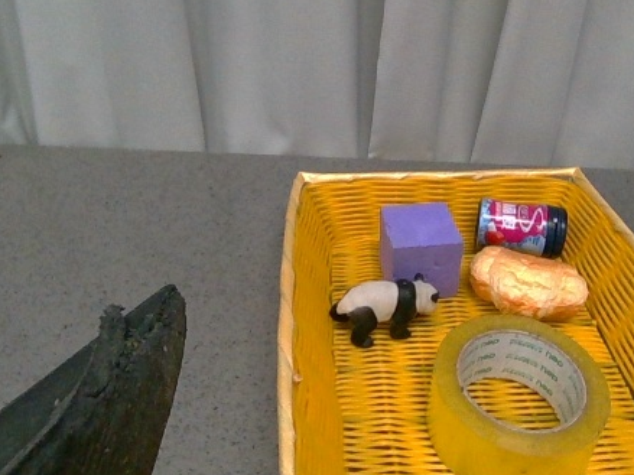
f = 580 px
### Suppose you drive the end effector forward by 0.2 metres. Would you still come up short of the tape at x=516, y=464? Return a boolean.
false

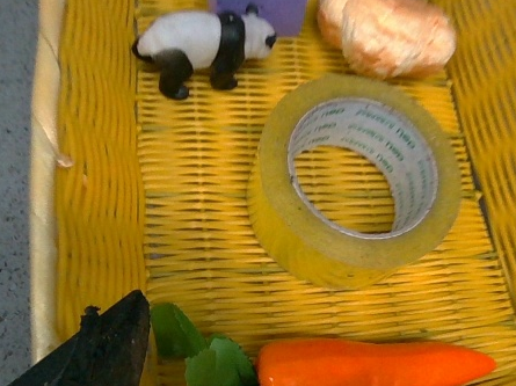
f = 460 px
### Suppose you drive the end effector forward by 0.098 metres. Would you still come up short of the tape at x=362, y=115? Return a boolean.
true

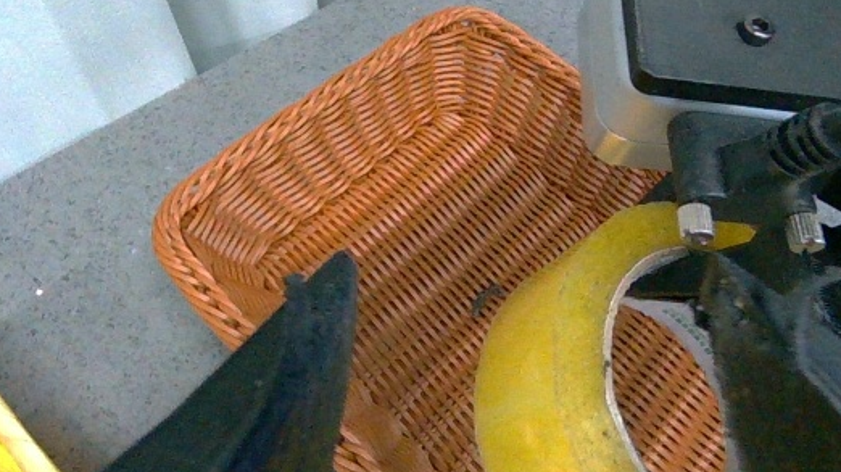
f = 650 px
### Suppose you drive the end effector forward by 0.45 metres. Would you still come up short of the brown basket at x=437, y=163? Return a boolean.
false

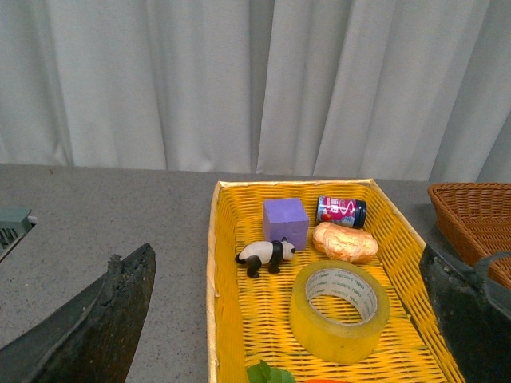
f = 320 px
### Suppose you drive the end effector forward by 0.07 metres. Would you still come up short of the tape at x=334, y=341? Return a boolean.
true

